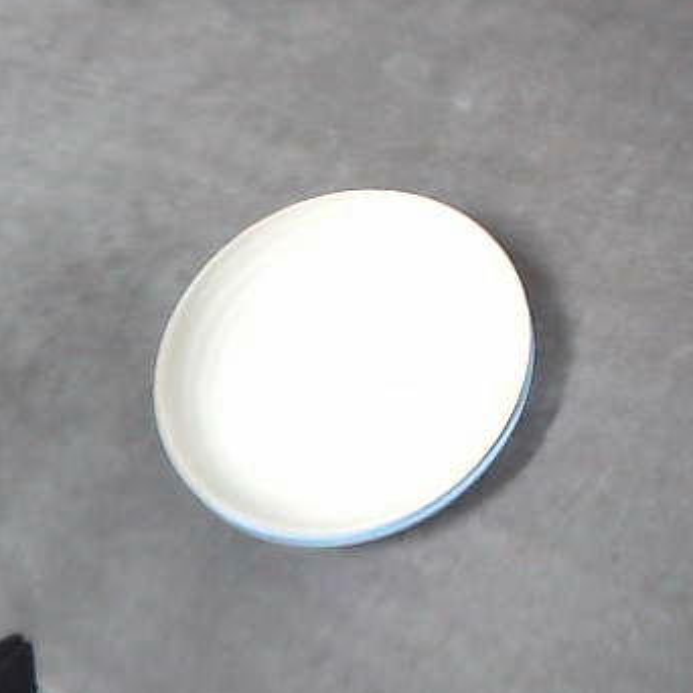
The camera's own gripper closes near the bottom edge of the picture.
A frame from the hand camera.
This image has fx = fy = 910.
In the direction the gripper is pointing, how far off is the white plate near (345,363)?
About 37.0 cm.
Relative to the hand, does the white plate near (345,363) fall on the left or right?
Left.
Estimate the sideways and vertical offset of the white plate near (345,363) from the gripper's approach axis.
1.3 cm left, 6.6 cm down.
